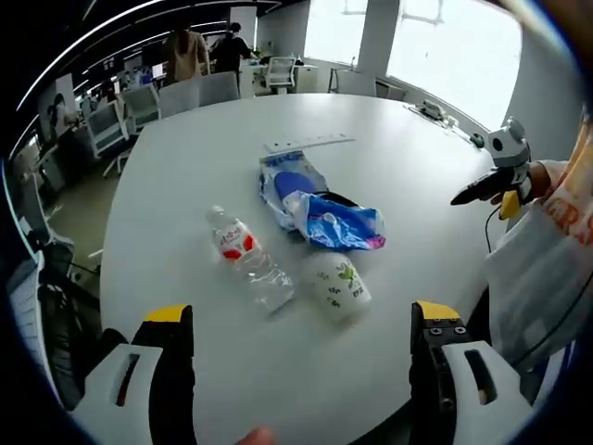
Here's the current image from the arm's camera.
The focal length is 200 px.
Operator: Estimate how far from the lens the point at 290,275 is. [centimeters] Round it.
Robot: 27
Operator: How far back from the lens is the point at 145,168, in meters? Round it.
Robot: 0.41
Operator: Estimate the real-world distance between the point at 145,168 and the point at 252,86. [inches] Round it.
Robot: 119
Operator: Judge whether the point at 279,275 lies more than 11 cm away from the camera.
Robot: Yes.
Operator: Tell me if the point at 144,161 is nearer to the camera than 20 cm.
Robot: No.
